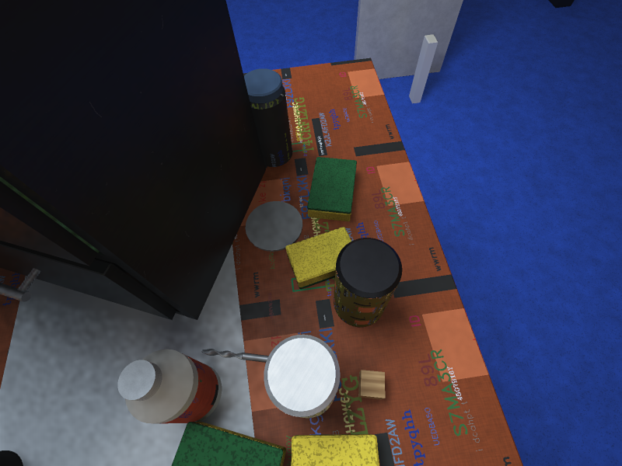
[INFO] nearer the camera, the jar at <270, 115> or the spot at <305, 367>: the spot at <305, 367>
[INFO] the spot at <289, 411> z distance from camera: 0.272 m
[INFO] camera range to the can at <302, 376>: 0.283 m
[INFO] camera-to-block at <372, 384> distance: 0.365 m
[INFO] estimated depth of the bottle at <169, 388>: 0.288 m
